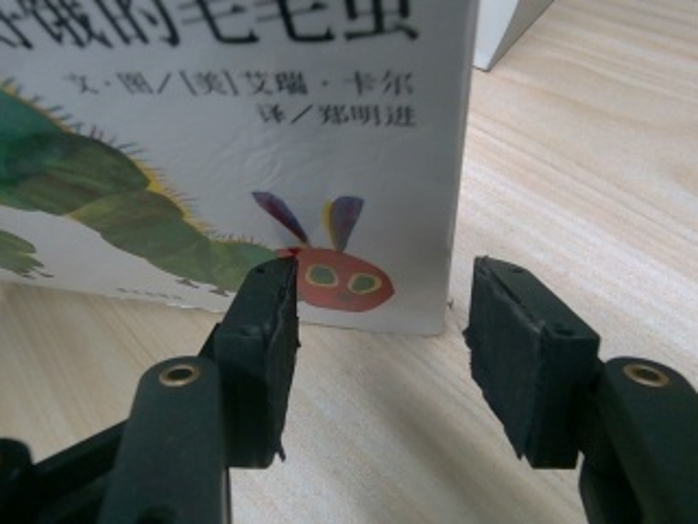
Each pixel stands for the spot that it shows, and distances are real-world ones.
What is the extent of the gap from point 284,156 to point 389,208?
19 mm

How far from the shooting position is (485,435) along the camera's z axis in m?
0.134

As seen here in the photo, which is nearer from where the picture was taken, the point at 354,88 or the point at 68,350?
the point at 354,88

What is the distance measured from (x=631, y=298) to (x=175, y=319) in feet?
0.496

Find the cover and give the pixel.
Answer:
[210,143]

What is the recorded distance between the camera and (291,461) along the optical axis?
0.142 meters

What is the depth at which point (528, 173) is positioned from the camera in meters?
0.168

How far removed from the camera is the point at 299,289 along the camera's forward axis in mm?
120

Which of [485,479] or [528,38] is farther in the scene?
[528,38]

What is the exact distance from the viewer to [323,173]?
7.1 centimetres

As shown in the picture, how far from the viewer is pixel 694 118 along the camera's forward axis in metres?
0.164

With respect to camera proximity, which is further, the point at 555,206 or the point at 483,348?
the point at 555,206

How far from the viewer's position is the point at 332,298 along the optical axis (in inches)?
4.75

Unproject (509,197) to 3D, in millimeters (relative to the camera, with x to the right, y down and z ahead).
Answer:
(56, -22, 166)

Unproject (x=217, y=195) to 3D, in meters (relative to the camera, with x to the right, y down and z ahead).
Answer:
(-0.023, -0.012, 0.082)

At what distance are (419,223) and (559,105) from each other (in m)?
0.131

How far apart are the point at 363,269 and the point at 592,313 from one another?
8.5 cm

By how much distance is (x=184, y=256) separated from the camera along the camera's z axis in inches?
4.59
